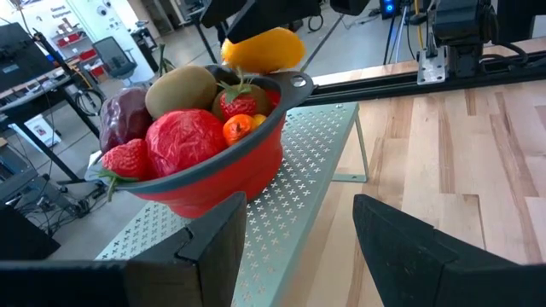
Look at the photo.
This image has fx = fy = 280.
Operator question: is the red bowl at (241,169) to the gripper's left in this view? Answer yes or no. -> yes
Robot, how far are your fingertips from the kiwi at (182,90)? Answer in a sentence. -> The kiwi at (182,90) sits 0.187 m from the gripper's fingertips.
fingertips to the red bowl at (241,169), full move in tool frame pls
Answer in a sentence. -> Measured from the fingertips in the gripper's own frame, the red bowl at (241,169) lies 0.038 m to the left, 0.034 m down and 0.117 m forward.
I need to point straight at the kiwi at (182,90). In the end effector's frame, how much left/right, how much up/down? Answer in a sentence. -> The sideways and vertical offset from the gripper's axis to the kiwi at (182,90) is 0.095 m to the left and 0.026 m up.
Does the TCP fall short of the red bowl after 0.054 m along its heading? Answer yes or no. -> yes
